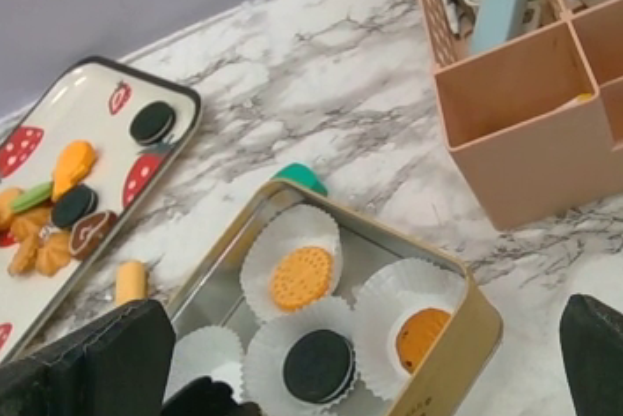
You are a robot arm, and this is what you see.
Q: Splitting the image with a vertical line between the small tan cylinder at (131, 277) and the tan cookie at (301, 274), is the small tan cylinder at (131, 277) in the right or left part?
A: Left
Q: Would sliding the small tan cylinder at (131, 277) a little rightward in the image bring it nearer to the tan cookie at (301, 274)?
A: Yes
